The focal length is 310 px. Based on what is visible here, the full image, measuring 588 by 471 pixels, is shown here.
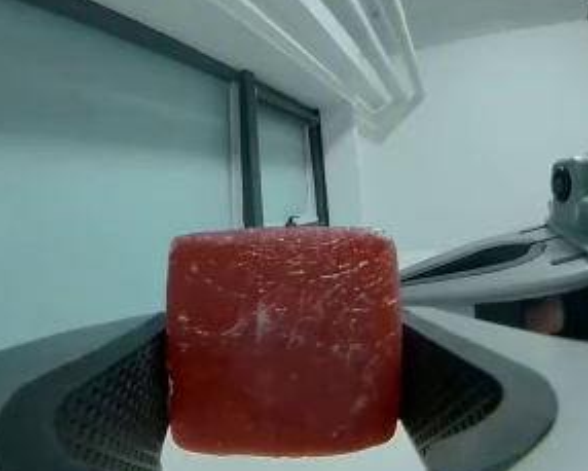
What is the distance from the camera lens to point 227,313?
77 millimetres

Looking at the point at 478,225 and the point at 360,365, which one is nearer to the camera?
the point at 360,365

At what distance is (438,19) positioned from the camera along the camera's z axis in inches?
81.56

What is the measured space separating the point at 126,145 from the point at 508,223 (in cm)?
250.6

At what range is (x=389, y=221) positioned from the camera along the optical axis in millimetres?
2530

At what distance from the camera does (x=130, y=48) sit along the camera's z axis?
826 mm

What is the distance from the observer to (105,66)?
0.767 metres

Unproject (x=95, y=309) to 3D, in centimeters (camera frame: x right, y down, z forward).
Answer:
(-58.0, 24.0, 83.7)

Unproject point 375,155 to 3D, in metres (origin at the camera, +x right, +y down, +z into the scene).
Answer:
(0.650, -0.622, 2.358)

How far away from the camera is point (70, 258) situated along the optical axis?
76.2cm

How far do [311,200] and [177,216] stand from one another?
1.016 metres

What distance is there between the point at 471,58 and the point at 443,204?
1.214m

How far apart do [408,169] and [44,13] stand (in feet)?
8.072

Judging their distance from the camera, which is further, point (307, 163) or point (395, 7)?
point (307, 163)

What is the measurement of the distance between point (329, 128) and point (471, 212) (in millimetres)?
1312

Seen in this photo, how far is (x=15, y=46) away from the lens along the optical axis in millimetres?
526

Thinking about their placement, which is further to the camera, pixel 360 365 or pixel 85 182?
pixel 85 182

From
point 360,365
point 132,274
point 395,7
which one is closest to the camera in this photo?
point 360,365

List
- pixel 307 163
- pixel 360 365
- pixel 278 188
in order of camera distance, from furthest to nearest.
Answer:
1. pixel 307 163
2. pixel 278 188
3. pixel 360 365

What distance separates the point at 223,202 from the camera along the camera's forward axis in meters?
1.299

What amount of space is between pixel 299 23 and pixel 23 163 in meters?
1.193

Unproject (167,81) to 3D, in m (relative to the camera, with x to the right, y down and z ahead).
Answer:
(-0.463, -0.548, 0.977)

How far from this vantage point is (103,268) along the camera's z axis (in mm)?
853
